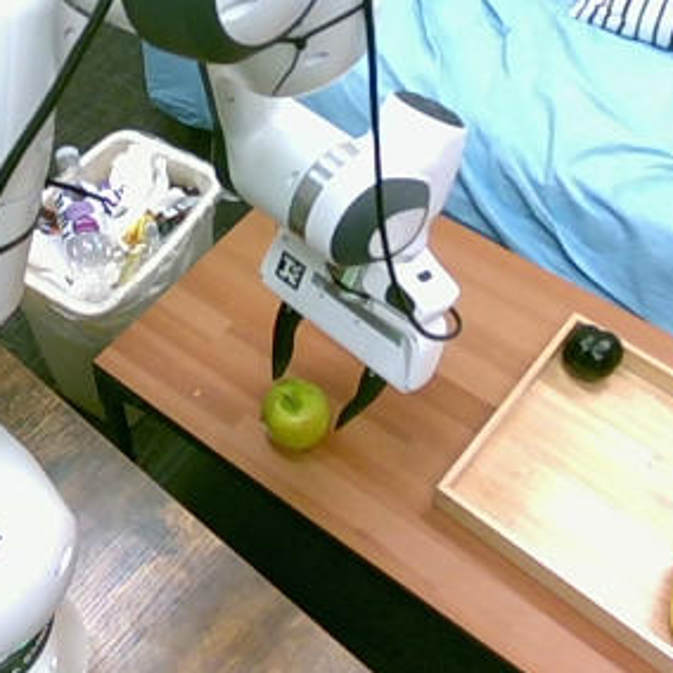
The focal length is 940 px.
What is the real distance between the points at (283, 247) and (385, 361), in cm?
15.2
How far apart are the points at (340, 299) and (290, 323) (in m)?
0.081
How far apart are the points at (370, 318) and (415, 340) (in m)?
0.056
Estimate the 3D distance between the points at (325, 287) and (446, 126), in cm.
21.4
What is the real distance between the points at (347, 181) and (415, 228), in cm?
9.2
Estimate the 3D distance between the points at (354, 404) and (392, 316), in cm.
12.4
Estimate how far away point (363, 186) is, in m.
0.737
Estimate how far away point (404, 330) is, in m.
0.862
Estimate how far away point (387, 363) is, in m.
0.882
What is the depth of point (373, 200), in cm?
73.7
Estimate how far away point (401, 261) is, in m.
0.849
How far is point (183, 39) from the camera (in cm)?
41.1
